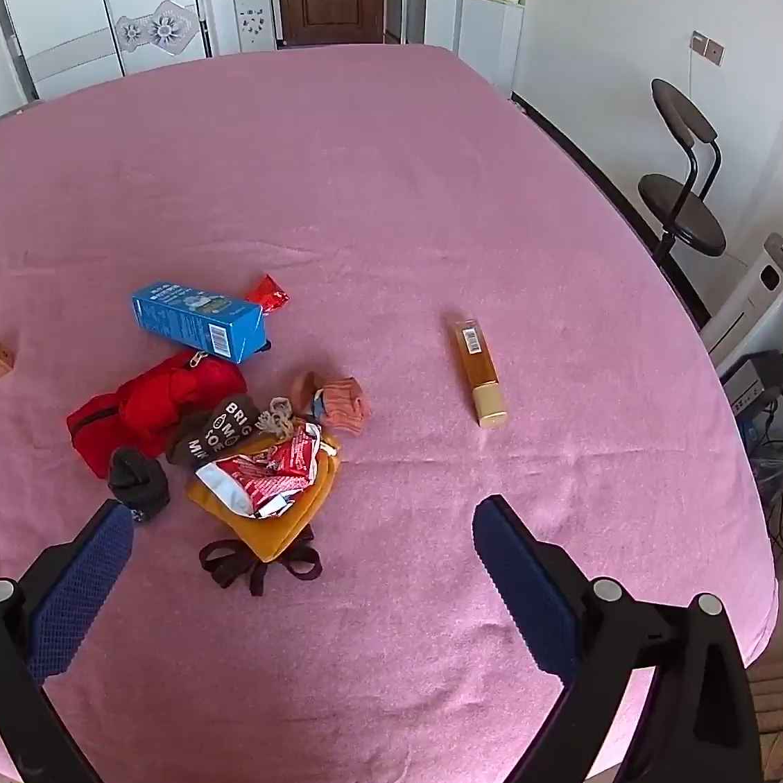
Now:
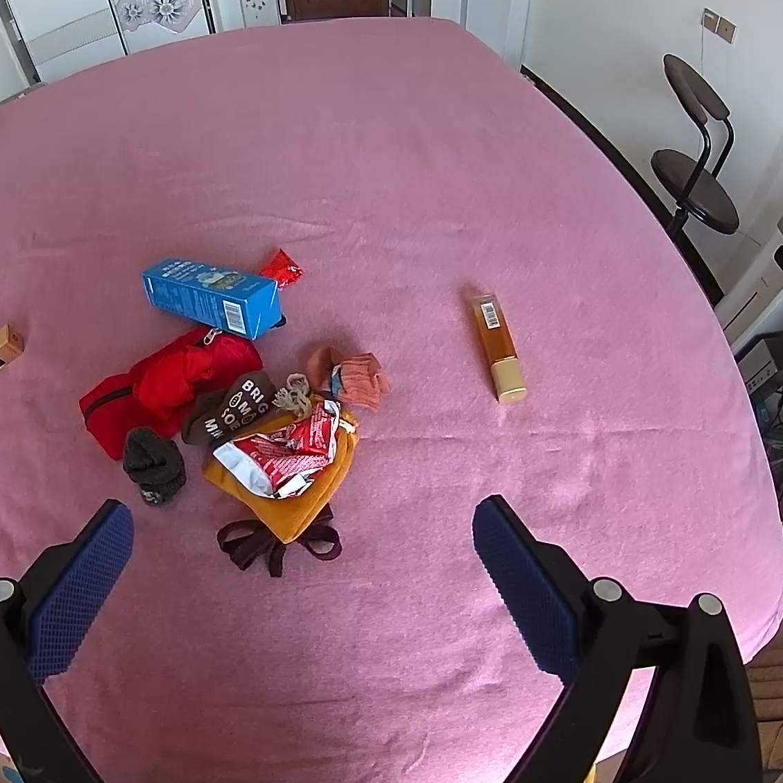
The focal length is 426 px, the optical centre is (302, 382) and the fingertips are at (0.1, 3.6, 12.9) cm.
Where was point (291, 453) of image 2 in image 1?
[272, 474]
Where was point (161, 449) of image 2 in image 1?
[145, 468]
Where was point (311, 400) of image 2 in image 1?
[292, 423]
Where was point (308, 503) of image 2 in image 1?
[288, 523]
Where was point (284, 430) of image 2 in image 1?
[265, 452]
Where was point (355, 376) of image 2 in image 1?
[336, 400]
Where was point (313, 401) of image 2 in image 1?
[294, 424]
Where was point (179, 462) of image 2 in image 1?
[163, 482]
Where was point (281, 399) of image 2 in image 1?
[264, 422]
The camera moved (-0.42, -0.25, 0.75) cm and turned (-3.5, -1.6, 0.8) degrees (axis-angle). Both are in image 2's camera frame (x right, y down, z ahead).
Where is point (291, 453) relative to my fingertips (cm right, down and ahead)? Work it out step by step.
In image 1: (272, 474)
Lens distortion: small
Corrected for the turn = (272, 474) rotated by (3.5, 1.6, -0.8) degrees = (285, 447)
Disparity in x = 285 - 291 = -6 px, too small to triangulate
Depth ≈ 32.9 cm
Right of the camera = (x - centre x) · depth / focal length = (291 - 302) · 32.9 / 426 = -0.8 cm
Down from the camera = (y - centre y) · depth / focal length = (453 - 382) · 32.9 / 426 = 5.5 cm
Offset = (right, down, depth) - fingertips = (-0.8, 5.5, 32.9) - (0.1, 3.6, 12.9) = (-0.9, 1.9, 20.0) cm
Would the fingertips close on that exact spot? no
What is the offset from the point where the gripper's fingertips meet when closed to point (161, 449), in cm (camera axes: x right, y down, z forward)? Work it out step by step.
In image 1: (145, 468)
Lens distortion: small
Corrected for the turn = (145, 468) rotated by (3.5, 1.6, -0.8) degrees = (161, 443)
Disparity in y = 443 - 449 = -6 px, too small to triangulate
Depth ≈ 34.7 cm
Right of the camera ≈ -12.0 cm
Down from the camera ≈ 5.8 cm
Offset = (right, down, depth) - fingertips = (-12.0, 5.8, 34.7) - (0.1, 3.6, 12.9) = (-12.1, 2.2, 21.8) cm
Would the fingertips close on that exact spot? no
